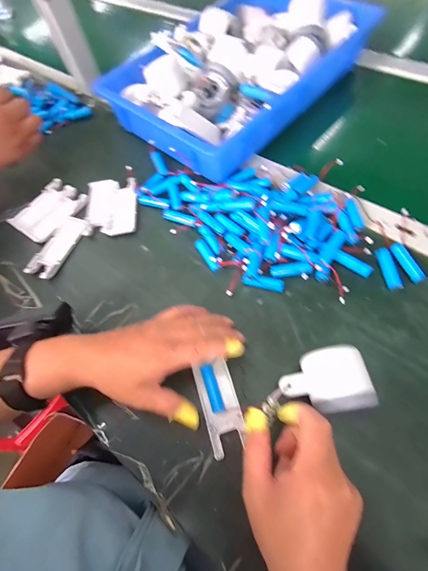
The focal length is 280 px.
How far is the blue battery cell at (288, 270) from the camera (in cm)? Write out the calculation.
Edge pixels: (269, 272), (312, 266)
Real size ≈ 5.5 cm
Apparent size = √((312 − 269)² + (272 − 266)²) = 43 px
Distance = focal length × real size / apparent size = 280 × 5.5 / 43 = 35.8 cm
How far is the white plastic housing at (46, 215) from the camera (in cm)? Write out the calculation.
Edge pixels: (22, 234), (74, 187)
Real size ≈ 11.2 cm
Apparent size = √((74 − 22)² + (234 − 187)²) = 70 px
Distance = focal length × real size / apparent size = 280 × 11.2 / 70 = 44.8 cm
